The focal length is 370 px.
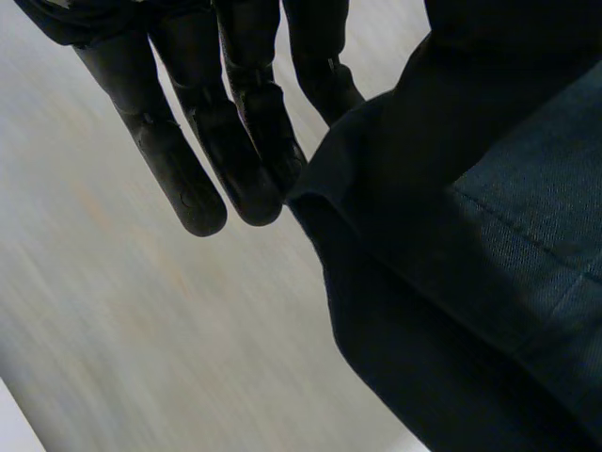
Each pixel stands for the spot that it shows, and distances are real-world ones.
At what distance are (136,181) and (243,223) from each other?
178 millimetres

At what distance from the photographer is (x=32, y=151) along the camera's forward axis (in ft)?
1.838

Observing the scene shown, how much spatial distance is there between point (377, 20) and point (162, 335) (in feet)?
2.155

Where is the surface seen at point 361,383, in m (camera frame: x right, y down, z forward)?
(0.092, 0.238, 0.567)

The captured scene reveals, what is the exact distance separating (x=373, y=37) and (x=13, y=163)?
2.069ft

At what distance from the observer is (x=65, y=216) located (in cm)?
55.4

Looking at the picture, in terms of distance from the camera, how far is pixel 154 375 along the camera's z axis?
538mm

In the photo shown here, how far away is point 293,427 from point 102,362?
29.6cm

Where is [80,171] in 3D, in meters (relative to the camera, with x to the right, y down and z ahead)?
(-0.341, -0.088, 0.565)

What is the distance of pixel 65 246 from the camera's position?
54.9 centimetres

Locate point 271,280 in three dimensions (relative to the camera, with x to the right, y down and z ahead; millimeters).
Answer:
(-47, 79, 572)

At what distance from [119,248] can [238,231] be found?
0.180m

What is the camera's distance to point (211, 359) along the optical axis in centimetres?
54.7

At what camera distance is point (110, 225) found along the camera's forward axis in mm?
559

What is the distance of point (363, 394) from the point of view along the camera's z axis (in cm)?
56.3

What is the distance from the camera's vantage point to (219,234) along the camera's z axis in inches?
22.51

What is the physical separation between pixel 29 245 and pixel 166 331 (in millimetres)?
240

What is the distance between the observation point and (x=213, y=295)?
560 mm
